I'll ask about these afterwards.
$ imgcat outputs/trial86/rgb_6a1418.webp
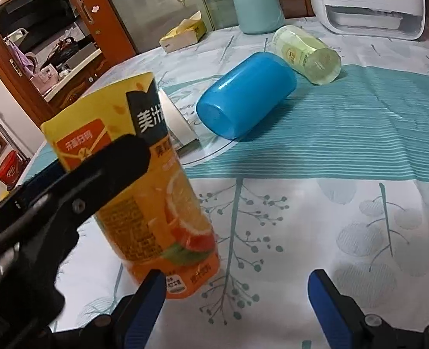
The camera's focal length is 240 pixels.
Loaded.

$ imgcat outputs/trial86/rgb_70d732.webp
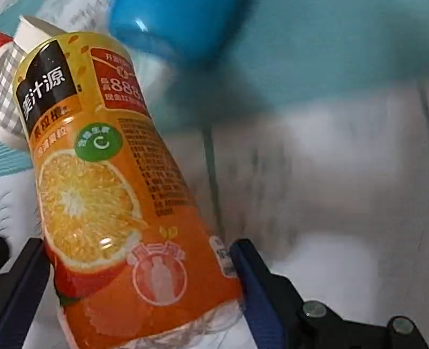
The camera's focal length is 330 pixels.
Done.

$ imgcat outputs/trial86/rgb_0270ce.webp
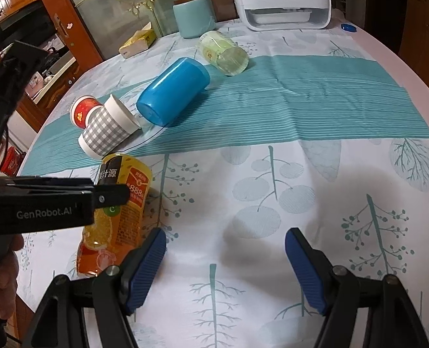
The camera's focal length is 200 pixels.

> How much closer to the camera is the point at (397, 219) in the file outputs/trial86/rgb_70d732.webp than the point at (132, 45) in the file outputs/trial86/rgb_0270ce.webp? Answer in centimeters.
37.6 cm.
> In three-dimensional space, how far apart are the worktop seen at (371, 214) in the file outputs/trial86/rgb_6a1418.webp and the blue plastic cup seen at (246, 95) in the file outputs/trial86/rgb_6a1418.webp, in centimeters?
About 15.7 cm.
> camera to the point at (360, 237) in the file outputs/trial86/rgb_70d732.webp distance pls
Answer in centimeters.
About 14.9 cm.
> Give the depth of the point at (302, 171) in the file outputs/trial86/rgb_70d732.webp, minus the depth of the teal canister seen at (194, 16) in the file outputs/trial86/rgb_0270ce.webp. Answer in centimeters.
-26.3 cm.
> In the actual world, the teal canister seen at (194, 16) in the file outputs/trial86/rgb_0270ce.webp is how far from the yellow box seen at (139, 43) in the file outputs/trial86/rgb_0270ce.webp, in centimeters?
About 21.2 cm.
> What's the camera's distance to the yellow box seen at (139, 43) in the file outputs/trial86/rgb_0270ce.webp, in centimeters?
About 52.0 cm.
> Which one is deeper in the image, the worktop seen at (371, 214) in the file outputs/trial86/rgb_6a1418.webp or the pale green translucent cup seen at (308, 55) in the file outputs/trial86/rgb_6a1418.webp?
The pale green translucent cup.
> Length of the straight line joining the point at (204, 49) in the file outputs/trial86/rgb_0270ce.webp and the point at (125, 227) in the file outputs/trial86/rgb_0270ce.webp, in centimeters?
About 31.5 cm.
